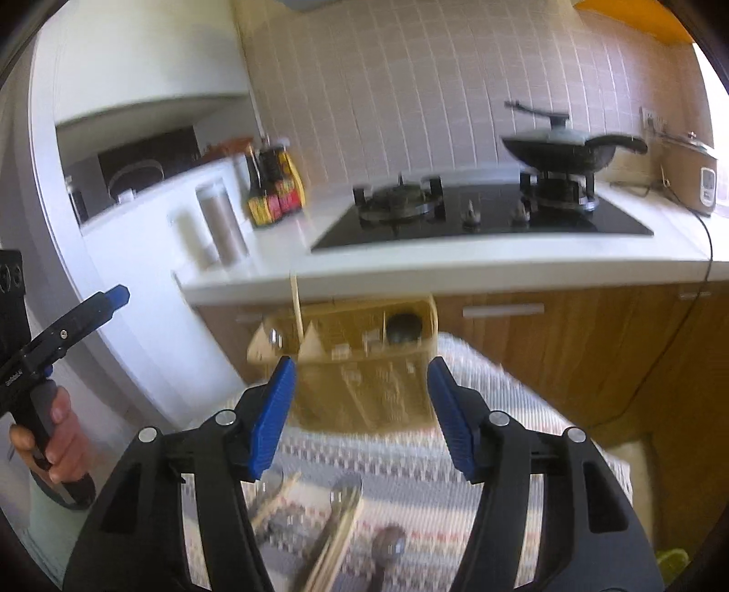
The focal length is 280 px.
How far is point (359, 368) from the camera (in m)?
0.24
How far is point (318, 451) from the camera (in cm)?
30.5
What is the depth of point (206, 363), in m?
0.65
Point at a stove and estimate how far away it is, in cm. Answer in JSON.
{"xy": [479, 218], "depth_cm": 47.2}
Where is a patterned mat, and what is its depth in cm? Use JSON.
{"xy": [425, 472], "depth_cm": 25.2}
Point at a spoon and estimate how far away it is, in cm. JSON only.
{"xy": [401, 329], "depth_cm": 27.5}
